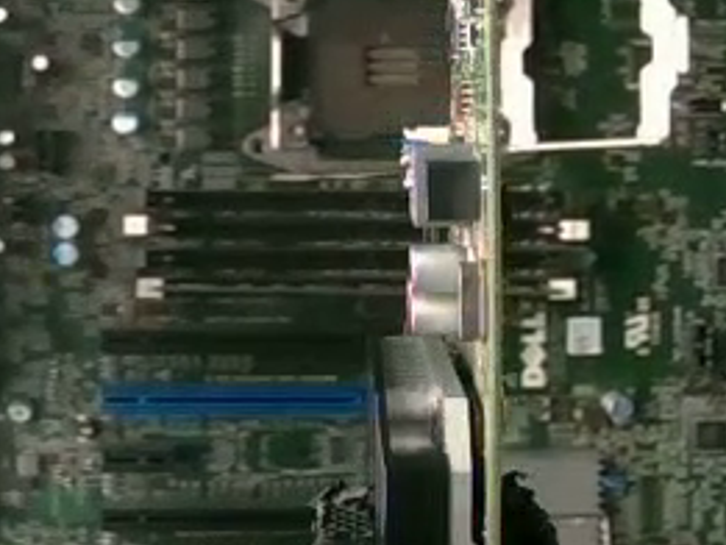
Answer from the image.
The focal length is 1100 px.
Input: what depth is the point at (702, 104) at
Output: 37.5 centimetres.
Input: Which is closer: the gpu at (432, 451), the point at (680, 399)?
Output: The gpu at (432, 451).
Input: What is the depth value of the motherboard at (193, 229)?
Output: 38.1 centimetres.
